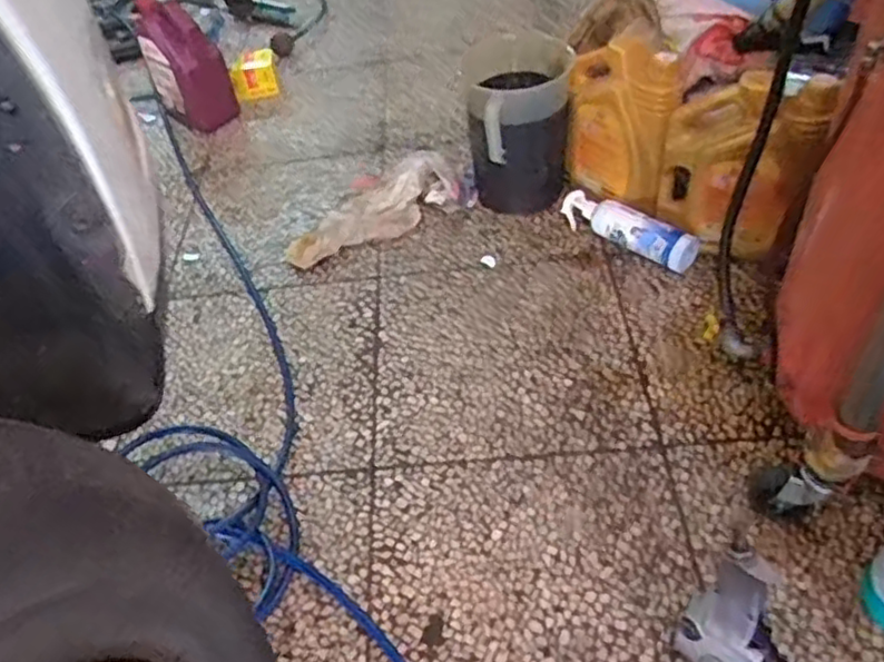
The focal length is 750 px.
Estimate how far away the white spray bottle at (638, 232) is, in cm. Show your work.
Edges: (562, 202), (696, 258)
True size ≈ 24.4 cm
Size in the image = √((696 - 562)² + (258 - 202)²) = 145 px
Depth = focal length × true size / size in the image = 750 × 24.4 / 145 = 126.2 cm
